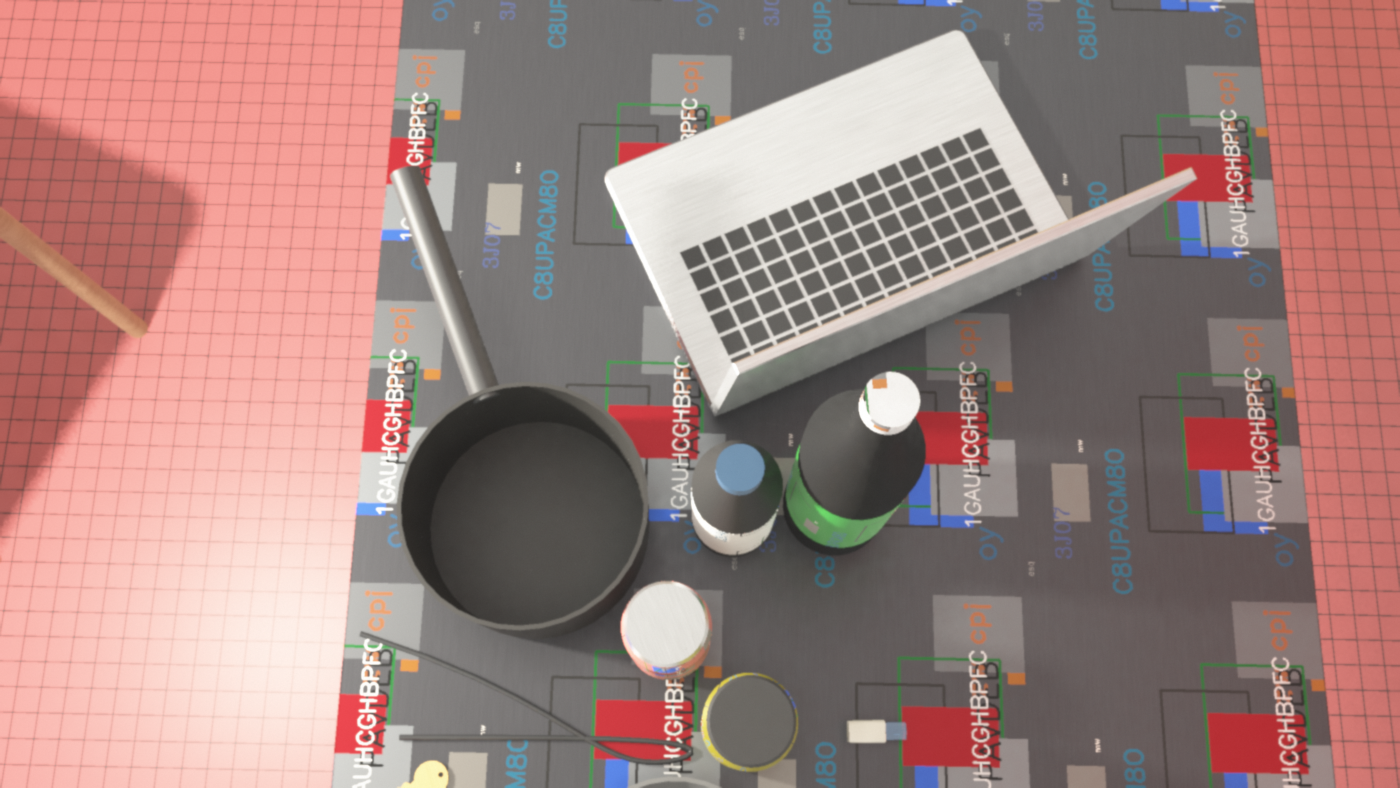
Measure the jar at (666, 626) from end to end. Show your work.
Actual span ≈ 6.5 cm
Edges: (646, 586), (689, 673)
Span in the image = sqrt((689 - 646)^2 + (673 - 586)^2) = 97 px
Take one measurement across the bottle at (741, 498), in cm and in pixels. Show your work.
Actual span ≈ 5.7 cm
Edges: (692, 498), (780, 498)
Span in the image = 780 - 692 = 88 px
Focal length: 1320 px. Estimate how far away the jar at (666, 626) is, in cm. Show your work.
Depth = focal length * actual span / span in the image = 1320 * 6.5 / 97 = 88.5 cm
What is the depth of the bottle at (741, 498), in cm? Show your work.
Depth = focal length * actual span / span in the image = 1320 * 5.7 / 88 = 85.5 cm
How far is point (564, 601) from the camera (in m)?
0.963
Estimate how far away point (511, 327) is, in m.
1.023
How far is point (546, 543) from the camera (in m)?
0.974
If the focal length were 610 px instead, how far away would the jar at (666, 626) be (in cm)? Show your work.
Depth = focal length * actual span / span in the image = 610 * 6.5 / 97 = 40.9 cm
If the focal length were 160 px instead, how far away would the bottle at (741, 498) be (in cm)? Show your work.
Depth = focal length * actual span / span in the image = 160 * 5.7 / 88 = 10.4 cm
